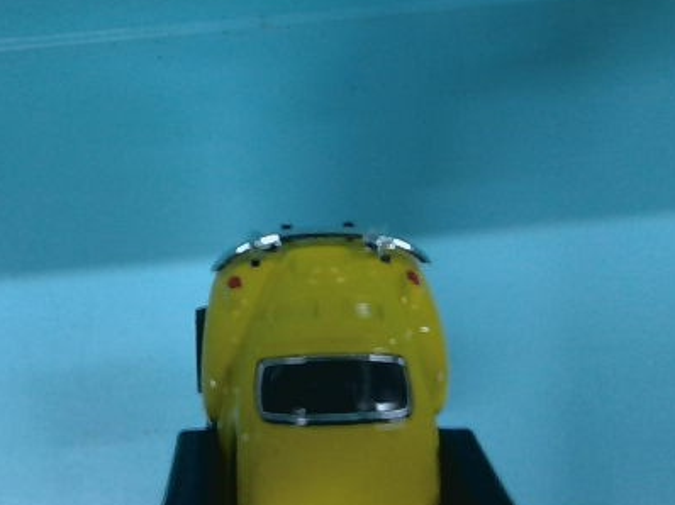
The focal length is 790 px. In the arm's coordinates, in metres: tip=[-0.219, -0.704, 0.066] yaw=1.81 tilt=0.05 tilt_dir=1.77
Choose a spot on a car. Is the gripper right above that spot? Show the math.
Car: at (321, 344)
Going straight down, the gripper lands at: (324, 475)
Gap right in the picture ≈ -0.002 m
Gap up in the picture ≈ 0.032 m
Picture right, in the arm's axes = (cos(yaw), sin(yaw)) = (cos(1.81), sin(1.81)) = (-0.237, 0.972)
Picture up, in the arm's axes = (-sin(yaw), cos(yaw)) = (-0.972, -0.237)
Move = gap right × picture right + gap up × picture up = -0.002 × (-0.237, 0.972) + 0.032 × (-0.972, -0.237) = (-0.031, -0.010) m
New position = tip + move = (-0.219, -0.704) + (-0.031, -0.010) = (-0.250, -0.714) m
Length of the move = √((-0.031)² + (-0.010)²) = 0.033 m
Lined up (within 0.02 m)? 0.033 ≥ 0.02, so no
